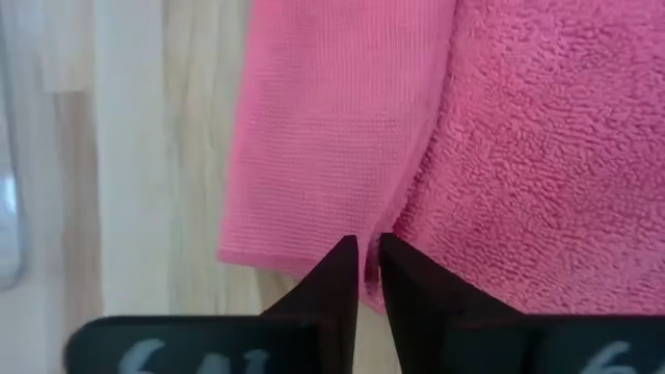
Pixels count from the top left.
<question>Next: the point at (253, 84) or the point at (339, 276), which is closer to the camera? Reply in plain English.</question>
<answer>The closer one is the point at (339, 276).</answer>
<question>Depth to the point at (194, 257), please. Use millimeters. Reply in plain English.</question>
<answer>Close to 158 millimetres.</answer>
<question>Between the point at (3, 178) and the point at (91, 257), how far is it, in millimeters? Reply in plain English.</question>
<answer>It comes to 76 millimetres.</answer>
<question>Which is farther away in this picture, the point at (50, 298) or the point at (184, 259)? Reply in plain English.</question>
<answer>That would be the point at (50, 298).</answer>
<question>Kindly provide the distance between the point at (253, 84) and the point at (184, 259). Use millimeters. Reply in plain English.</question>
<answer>Straight line: 88 millimetres.</answer>
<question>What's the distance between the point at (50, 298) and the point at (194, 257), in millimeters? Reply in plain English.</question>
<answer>Around 100 millimetres.</answer>
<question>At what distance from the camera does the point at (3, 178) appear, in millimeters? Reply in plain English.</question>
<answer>Depth: 190 millimetres.</answer>
